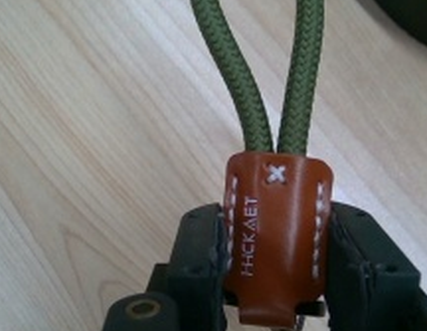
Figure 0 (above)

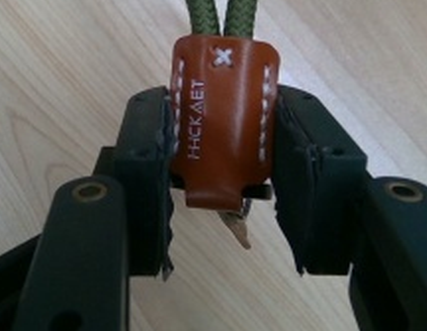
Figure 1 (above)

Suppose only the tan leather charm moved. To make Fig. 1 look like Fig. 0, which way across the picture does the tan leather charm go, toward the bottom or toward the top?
toward the bottom

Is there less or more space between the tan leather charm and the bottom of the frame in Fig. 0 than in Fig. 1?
less

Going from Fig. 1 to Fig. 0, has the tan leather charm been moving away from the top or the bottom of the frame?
the top

